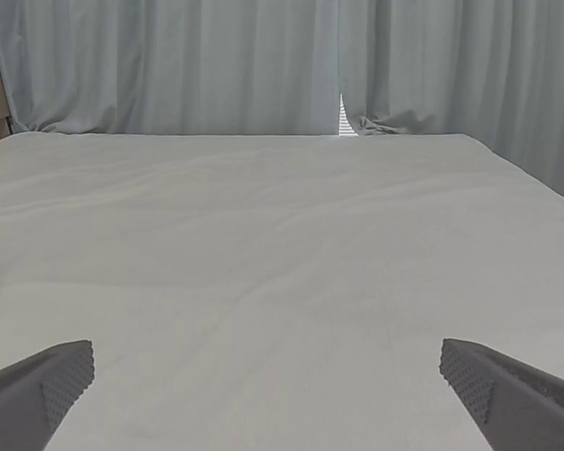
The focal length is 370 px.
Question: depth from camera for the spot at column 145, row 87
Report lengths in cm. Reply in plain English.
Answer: The camera is separated from the spot at column 145, row 87 by 137 cm.

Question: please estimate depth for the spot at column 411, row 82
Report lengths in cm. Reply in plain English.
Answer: Relative to the camera, the spot at column 411, row 82 sits at a depth of 133 cm.

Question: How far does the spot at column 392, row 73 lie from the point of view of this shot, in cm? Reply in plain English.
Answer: The depth of the spot at column 392, row 73 is 131 cm.

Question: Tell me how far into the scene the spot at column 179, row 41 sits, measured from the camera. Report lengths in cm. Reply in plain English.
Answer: The camera is separated from the spot at column 179, row 41 by 128 cm.

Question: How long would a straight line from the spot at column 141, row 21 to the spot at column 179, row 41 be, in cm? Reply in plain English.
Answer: The actual distance between the spot at column 141, row 21 and the spot at column 179, row 41 is close to 18 cm.

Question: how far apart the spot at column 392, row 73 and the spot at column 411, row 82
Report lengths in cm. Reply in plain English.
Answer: The distance separating the spot at column 392, row 73 and the spot at column 411, row 82 is roughly 9 cm.

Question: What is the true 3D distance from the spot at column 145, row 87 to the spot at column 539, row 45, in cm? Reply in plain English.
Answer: The direct distance between the spot at column 145, row 87 and the spot at column 539, row 45 works out to 161 cm.

